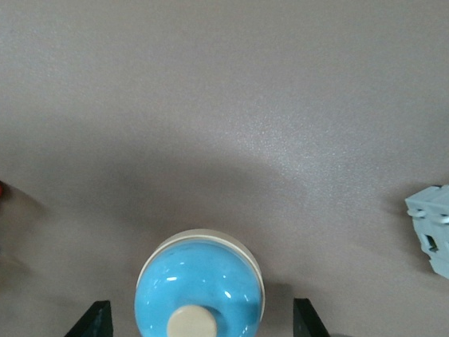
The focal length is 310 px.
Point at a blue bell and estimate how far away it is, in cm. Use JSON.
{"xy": [198, 312], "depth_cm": 12.0}
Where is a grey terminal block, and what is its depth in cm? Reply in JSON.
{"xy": [448, 231], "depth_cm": 12.7}
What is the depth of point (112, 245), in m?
0.159
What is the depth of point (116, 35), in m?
0.150
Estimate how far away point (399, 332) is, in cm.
15.9
